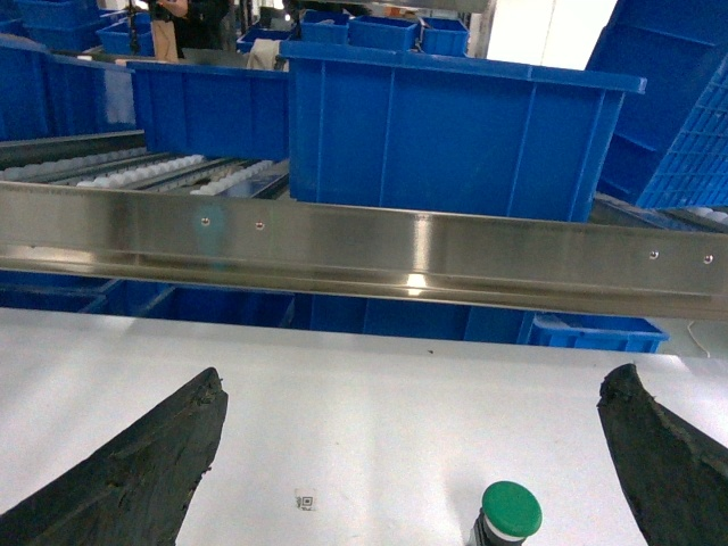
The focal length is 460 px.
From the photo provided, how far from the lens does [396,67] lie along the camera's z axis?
1.353 feet

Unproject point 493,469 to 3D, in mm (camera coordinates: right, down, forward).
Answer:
(106, 166, 400)

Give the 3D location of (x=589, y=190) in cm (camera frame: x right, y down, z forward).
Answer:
(22.1, -9.1, 46.2)

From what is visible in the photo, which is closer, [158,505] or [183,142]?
[158,505]

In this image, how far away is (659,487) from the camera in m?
0.081

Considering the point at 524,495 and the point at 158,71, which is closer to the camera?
the point at 524,495

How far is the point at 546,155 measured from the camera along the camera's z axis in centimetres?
44.4

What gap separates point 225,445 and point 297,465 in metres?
0.068

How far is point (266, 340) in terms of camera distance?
0.529m

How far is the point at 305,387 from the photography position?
469 mm

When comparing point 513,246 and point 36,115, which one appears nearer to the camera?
point 513,246

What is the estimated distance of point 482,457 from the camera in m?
0.410

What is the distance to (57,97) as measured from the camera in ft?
2.825

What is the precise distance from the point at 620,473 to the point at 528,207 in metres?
0.407

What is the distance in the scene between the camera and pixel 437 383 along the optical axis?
1.602 ft

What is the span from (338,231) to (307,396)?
169mm

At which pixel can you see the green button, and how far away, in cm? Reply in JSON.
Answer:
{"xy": [511, 512], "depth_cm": 28.1}
